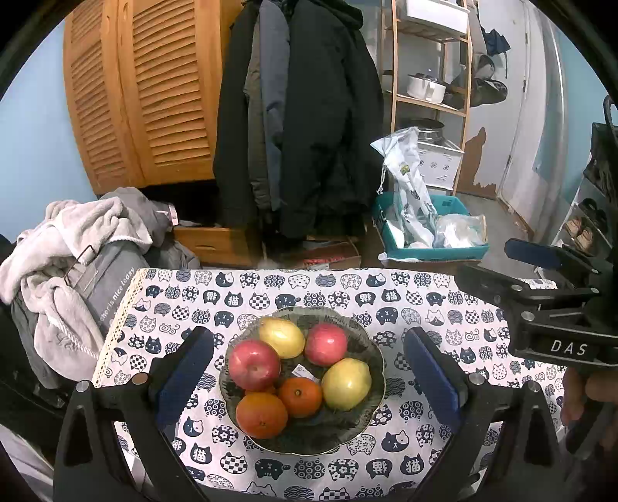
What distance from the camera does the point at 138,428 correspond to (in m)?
0.04

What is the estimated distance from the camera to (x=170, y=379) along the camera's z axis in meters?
0.07

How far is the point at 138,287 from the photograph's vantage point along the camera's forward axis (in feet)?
1.47

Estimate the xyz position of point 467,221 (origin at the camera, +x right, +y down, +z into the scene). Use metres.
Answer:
(0.479, -0.118, 0.588)

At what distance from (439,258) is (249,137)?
600 mm

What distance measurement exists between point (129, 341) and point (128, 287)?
0.15 metres

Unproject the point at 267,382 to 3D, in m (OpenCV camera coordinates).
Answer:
(-0.051, 0.159, 0.277)

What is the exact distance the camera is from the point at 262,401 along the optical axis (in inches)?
9.98

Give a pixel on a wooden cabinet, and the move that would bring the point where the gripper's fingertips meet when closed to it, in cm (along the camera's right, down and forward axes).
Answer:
(147, 89), offset (-49.7, -56.6, 32.9)

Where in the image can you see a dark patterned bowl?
(361, 425)

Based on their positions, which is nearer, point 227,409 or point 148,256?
point 227,409

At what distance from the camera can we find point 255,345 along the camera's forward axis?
29.1cm

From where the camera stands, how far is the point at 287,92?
0.44 m

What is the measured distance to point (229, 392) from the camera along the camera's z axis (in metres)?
0.33

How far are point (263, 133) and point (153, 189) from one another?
0.61 m

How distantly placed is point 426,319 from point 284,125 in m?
0.52

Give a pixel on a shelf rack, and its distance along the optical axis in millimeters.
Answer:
(433,77), 541 millimeters

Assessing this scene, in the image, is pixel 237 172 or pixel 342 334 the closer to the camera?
pixel 342 334

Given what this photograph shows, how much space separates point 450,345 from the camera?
367 mm

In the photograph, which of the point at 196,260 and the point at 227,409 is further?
the point at 196,260

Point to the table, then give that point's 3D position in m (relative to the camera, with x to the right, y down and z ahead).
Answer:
(425,305), at (0.234, 0.089, 0.424)
